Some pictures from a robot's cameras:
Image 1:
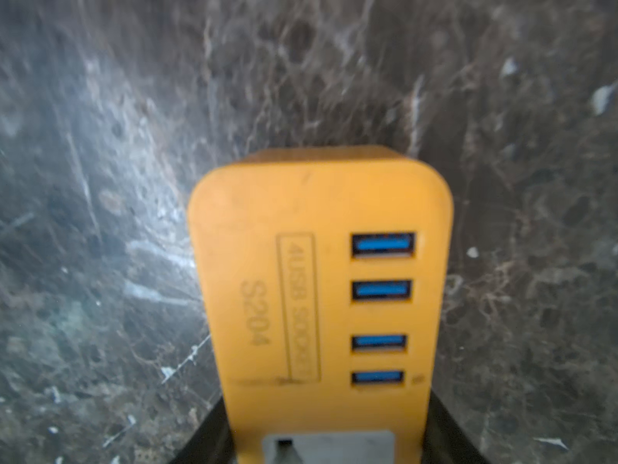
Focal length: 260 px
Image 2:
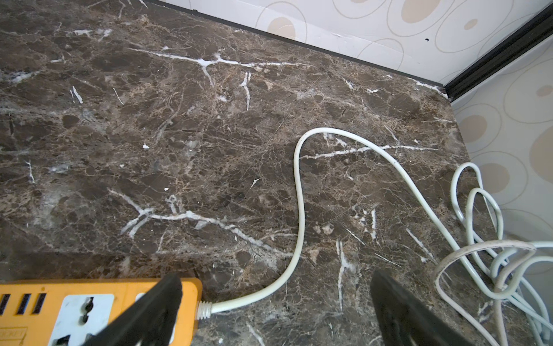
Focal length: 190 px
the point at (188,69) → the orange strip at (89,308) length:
27.6 cm
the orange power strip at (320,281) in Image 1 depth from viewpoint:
5.1 cm
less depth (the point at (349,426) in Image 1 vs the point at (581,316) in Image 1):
the point at (349,426) in Image 1
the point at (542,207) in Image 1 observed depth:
8.2 cm
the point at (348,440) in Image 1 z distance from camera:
6.5 cm
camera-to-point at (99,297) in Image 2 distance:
15.5 cm
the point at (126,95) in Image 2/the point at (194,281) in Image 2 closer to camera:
the point at (194,281) in Image 2
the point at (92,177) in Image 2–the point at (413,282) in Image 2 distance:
40.0 cm
